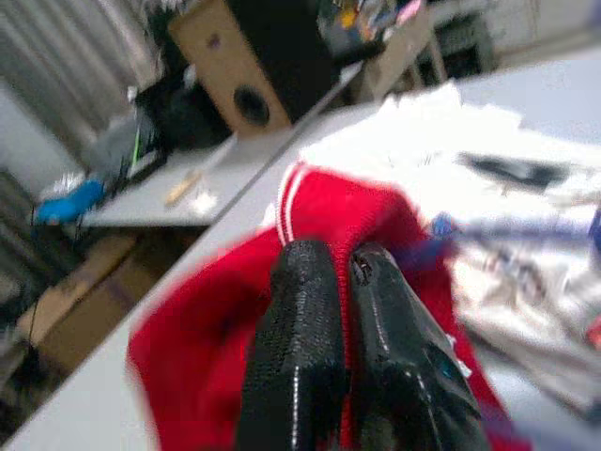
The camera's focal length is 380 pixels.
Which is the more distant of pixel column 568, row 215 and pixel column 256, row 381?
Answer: Pixel column 568, row 215 is further.
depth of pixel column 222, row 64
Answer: That's 93.7 cm.
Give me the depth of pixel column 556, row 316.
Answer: About 26.4 cm.
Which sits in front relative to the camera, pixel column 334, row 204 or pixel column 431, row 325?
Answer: Pixel column 431, row 325 sits closer.
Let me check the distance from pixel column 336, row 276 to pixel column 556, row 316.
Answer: It comes to 25.9 cm.
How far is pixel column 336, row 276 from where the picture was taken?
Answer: Maybe 7.5 cm.
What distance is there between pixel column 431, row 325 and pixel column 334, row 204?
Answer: Just about 4.5 cm.
